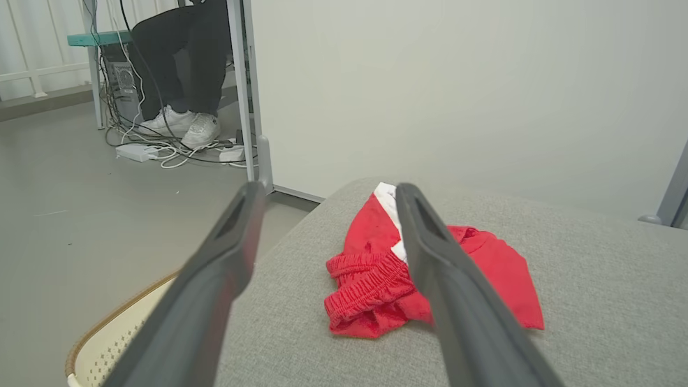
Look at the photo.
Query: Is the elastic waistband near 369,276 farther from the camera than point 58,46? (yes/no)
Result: no
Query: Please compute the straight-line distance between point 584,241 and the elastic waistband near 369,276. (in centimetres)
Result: I'd say 24.7 cm.
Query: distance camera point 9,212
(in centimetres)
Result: It's roughly 114.2 cm from the lens.
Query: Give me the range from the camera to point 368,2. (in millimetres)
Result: Somewhere near 732 mm.
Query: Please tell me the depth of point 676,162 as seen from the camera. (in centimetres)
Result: It's about 61.9 cm away.
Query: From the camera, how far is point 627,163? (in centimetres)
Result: 65.5 cm or so.
